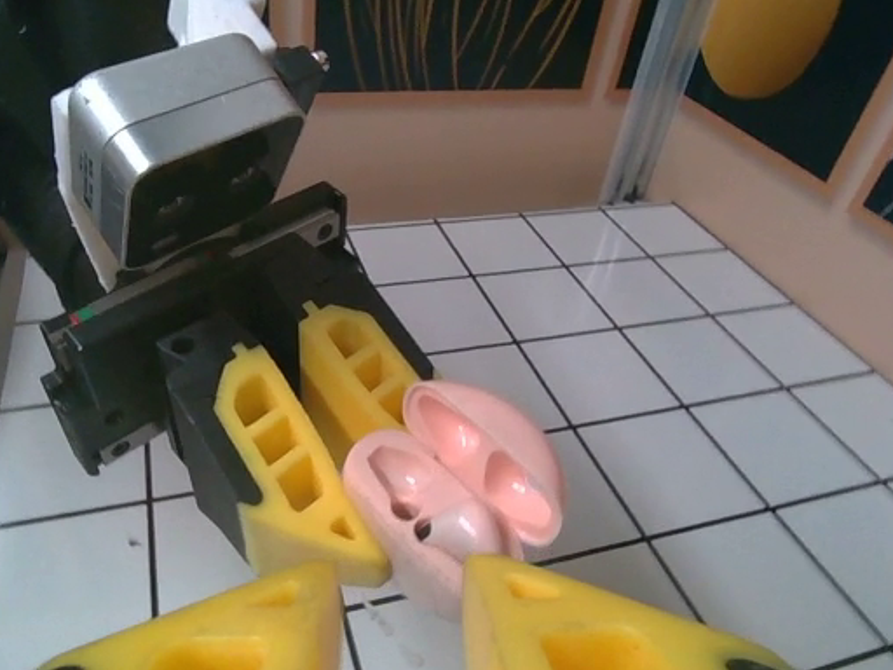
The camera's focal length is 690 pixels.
### After exchanging the positions of the tile near 667,470 and the earbud near 464,531, would the camera see the earbud near 464,531 as the nearer of the two?
no

### With view-space z negative in front of the camera, would the earbud near 464,531 or the tile near 667,470 have a z of smaller magnitude? Answer the earbud near 464,531 or the tile near 667,470.
the earbud

### In an unmirrored copy of the camera image, which side of the earbud near 464,531 would the tile near 667,470 appear on: right or left?
right

### Which object has less sideways clearance from the picture's left border, the tile near 667,470 or the earbud near 464,531?
the earbud

